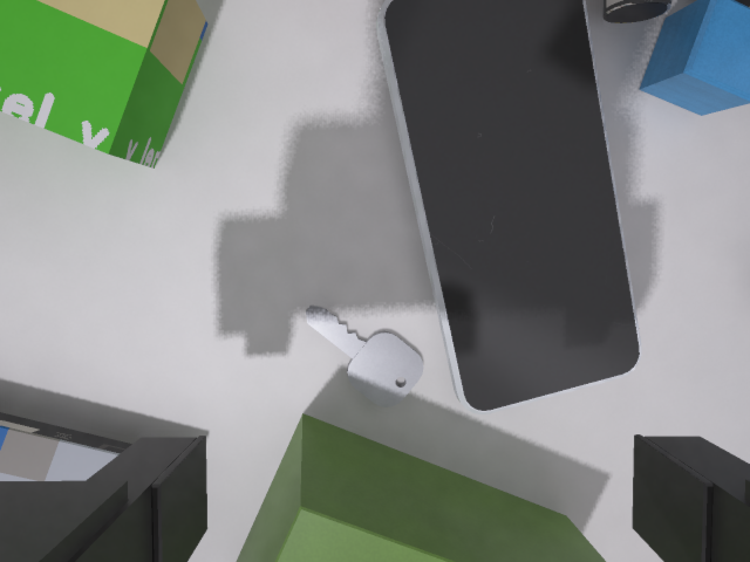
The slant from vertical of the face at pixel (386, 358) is 90°.
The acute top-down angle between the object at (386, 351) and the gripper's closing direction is 40°.
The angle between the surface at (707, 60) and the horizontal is 0°.
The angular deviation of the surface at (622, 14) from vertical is 0°.
